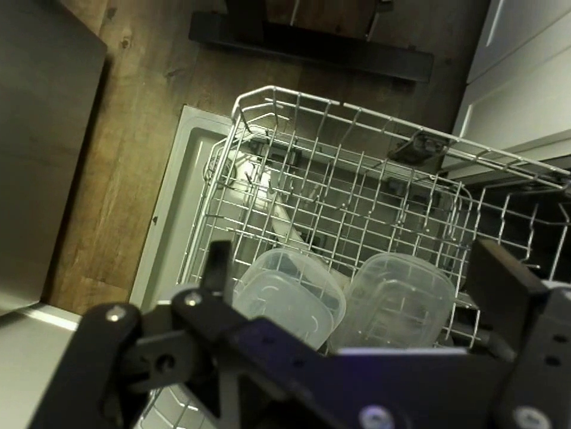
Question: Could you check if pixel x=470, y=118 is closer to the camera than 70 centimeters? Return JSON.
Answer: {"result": false}

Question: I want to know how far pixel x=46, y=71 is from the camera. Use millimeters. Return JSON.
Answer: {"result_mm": 988}

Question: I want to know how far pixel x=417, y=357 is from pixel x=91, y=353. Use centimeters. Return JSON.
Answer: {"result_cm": 7.2}

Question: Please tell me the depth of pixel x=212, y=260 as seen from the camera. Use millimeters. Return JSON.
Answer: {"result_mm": 142}

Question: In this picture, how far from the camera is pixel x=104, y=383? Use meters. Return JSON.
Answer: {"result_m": 0.085}

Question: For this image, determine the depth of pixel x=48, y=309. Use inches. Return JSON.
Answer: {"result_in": 49.4}

